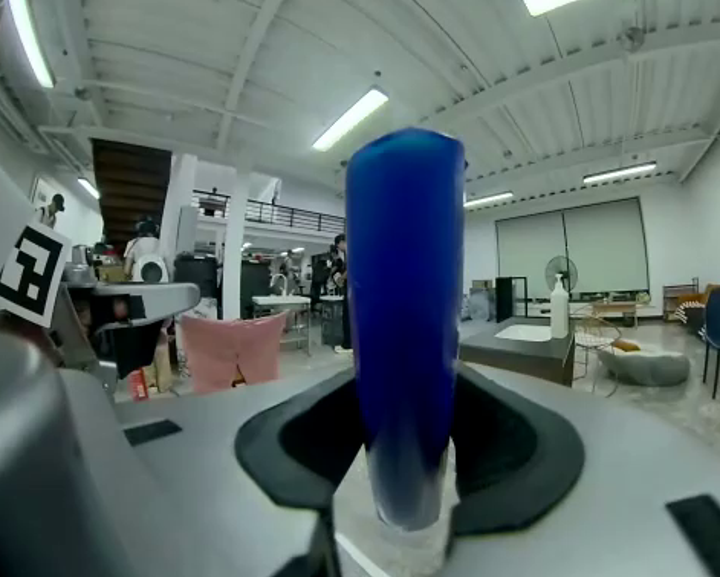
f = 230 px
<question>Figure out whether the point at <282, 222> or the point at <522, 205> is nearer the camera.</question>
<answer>the point at <522, 205></answer>
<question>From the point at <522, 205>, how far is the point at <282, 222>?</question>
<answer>about 7.71m</answer>
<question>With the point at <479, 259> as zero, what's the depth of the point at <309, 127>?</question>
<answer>about -2.68m</answer>
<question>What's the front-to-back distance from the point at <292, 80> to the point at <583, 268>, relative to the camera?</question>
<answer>about 1.66m</answer>
